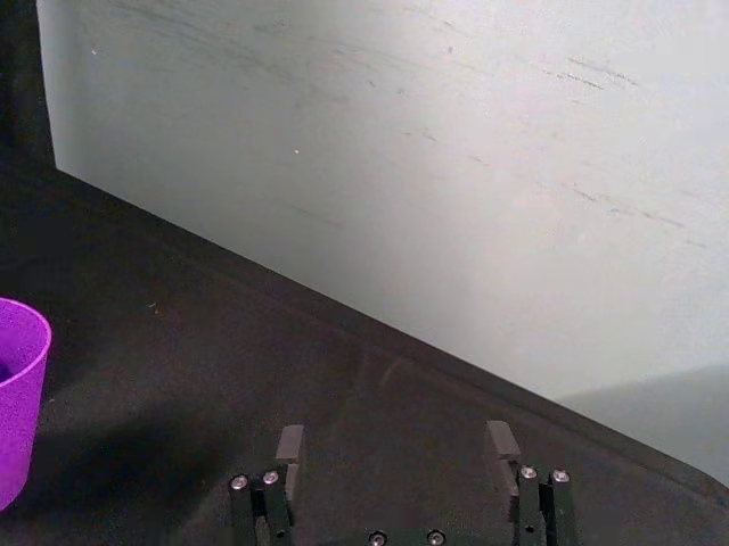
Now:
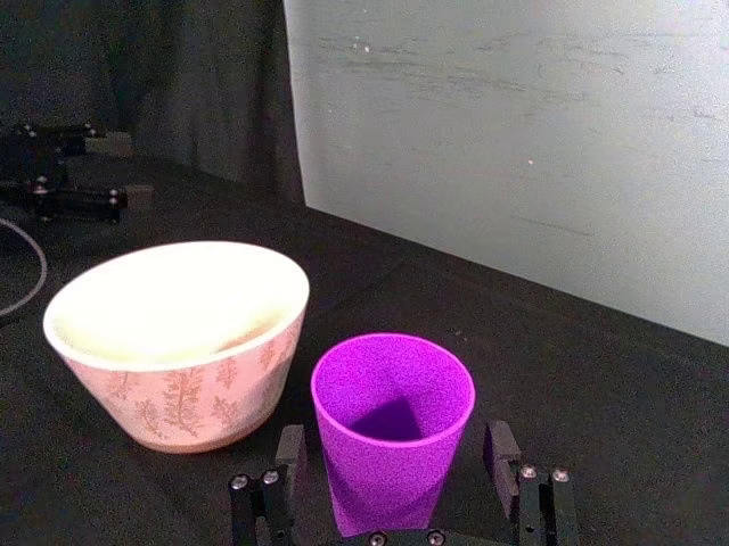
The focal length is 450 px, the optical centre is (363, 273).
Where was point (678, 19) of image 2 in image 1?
[416, 51]
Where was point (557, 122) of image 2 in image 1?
[320, 117]
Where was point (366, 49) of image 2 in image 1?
out of view
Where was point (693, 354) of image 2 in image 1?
[367, 334]
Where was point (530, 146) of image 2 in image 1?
[296, 135]
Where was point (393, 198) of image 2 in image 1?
[161, 165]
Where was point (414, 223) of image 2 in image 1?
[182, 195]
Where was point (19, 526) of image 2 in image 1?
out of view
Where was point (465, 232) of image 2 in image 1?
[233, 211]
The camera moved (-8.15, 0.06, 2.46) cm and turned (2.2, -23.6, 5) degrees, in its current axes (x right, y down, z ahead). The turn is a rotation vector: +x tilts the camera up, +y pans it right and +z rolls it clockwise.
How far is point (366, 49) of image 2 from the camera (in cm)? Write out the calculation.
In image 1: out of view, so can't triangulate
Depth by eye: about 79.1 cm
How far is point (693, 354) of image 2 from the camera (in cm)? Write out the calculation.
In image 1: (367, 334)
Lens distortion: small
Corrected for the turn = (367, 334) rotated by (-2.2, 23.6, -5) degrees = (572, 349)
Disparity in x = 572 - 693 = -121 px
Pixels from centre = 572 - 363 = 209 px
Depth = (focal length * move right - pixels from centre * move ahead) / disparity = (450 * (-8.15) - 209 * 2.46) / (-121) = (-3667.5 - 514.14) / (-121) = -4181.64 / (-121) = 34.6 cm
